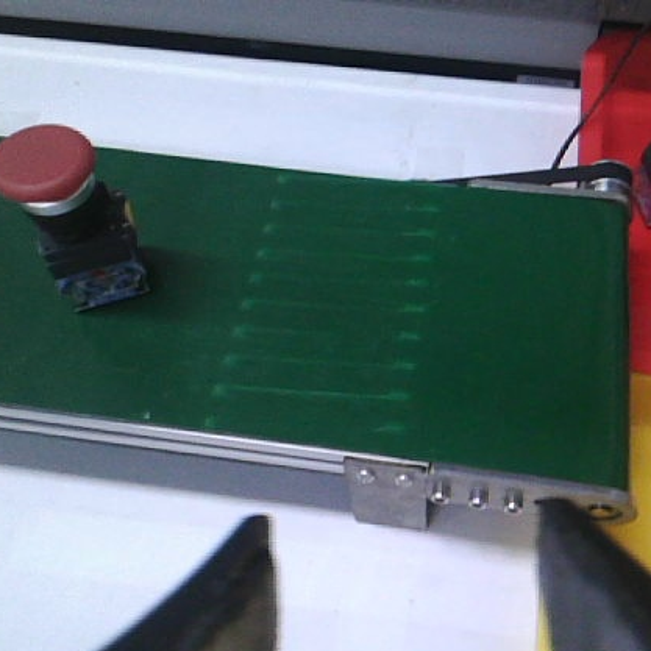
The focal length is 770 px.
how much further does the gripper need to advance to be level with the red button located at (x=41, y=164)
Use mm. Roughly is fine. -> 196 mm
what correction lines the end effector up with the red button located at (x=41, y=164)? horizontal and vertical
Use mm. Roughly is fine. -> 137 mm to the left, then 37 mm up
